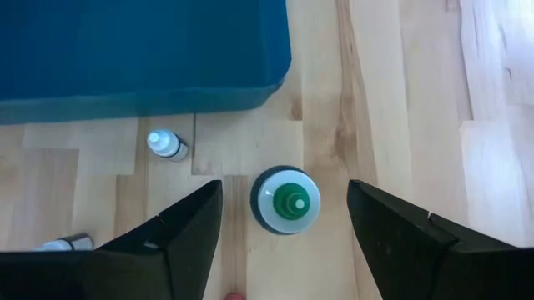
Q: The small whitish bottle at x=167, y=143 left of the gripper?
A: yes
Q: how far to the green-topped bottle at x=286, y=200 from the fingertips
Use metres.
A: 0.004 metres
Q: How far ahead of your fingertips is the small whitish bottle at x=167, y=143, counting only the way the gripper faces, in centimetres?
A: 6.7 centimetres
